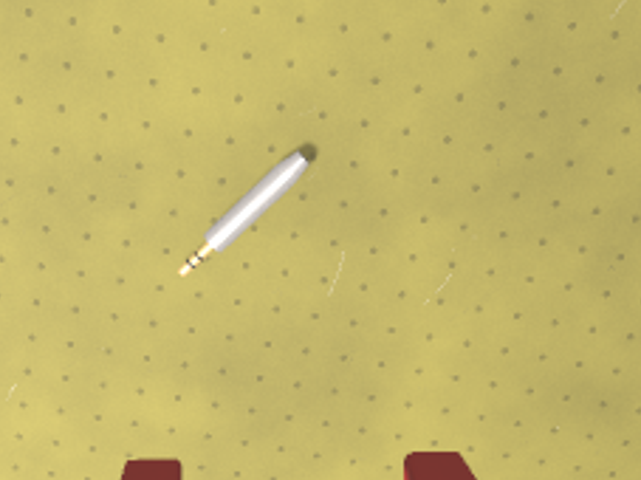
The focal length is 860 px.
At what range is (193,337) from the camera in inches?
10.78

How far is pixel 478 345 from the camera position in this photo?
0.936ft

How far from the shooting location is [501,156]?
266mm

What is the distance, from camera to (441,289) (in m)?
0.278

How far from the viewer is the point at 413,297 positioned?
0.278 metres

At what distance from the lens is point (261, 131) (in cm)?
25.5

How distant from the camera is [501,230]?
273 millimetres

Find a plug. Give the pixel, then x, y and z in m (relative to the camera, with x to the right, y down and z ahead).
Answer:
(249, 210), at (-0.021, -0.008, 0.254)
